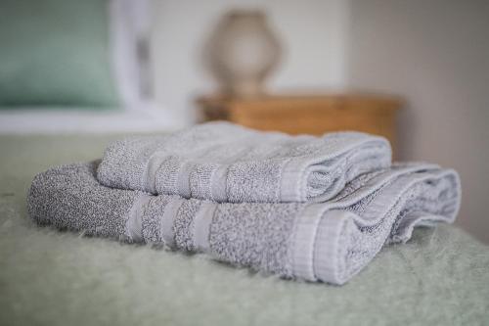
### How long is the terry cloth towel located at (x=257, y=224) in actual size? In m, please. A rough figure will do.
0.44

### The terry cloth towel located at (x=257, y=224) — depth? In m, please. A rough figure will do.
0.72

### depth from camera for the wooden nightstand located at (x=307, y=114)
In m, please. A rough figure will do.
1.56

